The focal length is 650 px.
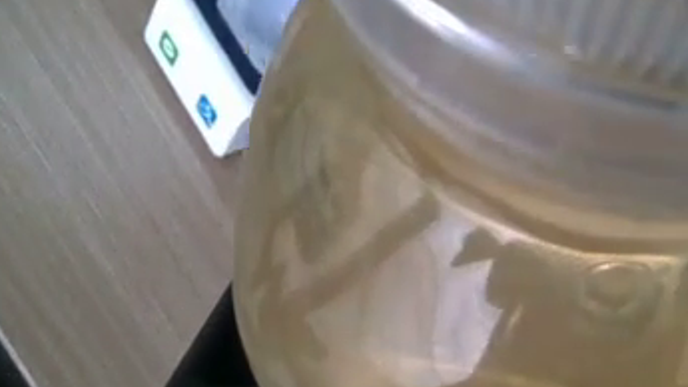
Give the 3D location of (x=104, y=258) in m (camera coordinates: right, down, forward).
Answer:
(-0.130, 0.036, 0.384)

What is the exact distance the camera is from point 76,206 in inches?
15.36

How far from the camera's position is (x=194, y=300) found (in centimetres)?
39.2

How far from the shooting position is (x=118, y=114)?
422 mm

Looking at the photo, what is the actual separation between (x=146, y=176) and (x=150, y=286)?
69 millimetres

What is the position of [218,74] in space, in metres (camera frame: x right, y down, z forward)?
(-0.071, -0.069, 0.398)

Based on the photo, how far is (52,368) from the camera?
13.85 inches

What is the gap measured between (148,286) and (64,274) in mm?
42

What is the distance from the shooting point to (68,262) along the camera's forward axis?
0.376 meters

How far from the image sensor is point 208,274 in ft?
1.317

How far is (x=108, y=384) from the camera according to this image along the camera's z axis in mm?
358

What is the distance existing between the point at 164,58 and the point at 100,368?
19.0cm

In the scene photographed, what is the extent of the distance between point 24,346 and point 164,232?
0.093m

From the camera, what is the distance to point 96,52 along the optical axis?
43.4cm

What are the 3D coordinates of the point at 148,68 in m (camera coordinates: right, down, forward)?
(-0.122, -0.080, 0.443)

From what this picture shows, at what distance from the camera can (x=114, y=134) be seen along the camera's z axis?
0.416 meters
